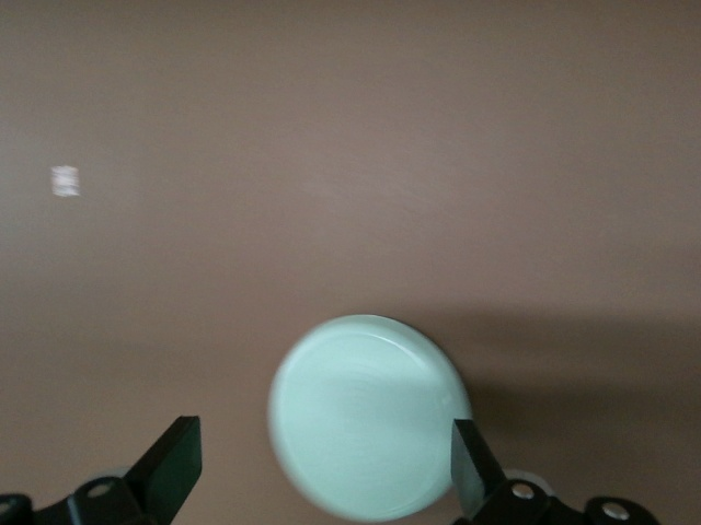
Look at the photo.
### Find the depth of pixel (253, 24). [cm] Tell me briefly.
The camera sees pixel (253, 24) at a depth of 38.5 cm.

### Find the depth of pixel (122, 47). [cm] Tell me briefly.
The camera sees pixel (122, 47) at a depth of 41.5 cm.

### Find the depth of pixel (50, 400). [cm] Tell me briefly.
The camera sees pixel (50, 400) at a depth of 47.4 cm.

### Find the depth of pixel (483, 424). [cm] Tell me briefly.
The camera sees pixel (483, 424) at a depth of 37.4 cm.

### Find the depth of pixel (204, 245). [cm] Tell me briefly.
The camera sees pixel (204, 245) at a depth of 41.6 cm.

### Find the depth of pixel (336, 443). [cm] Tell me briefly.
The camera sees pixel (336, 443) at a depth of 38.4 cm.

